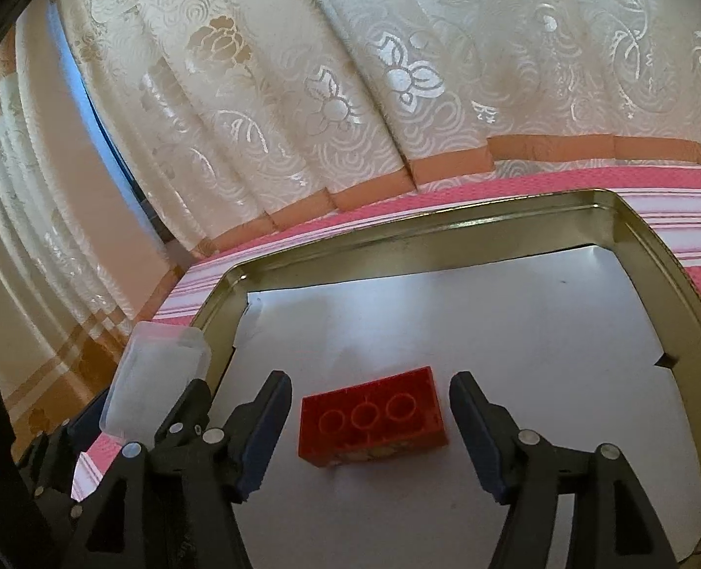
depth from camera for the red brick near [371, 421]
11.8 centimetres
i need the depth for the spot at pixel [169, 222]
42.7 centimetres
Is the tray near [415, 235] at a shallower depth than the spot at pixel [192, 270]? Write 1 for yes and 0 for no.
1
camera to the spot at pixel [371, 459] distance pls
11.7 centimetres
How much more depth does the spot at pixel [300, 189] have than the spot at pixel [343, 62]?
12.3 centimetres
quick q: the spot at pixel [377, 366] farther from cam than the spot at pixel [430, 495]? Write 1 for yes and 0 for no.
1
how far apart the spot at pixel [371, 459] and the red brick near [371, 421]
2.0 centimetres
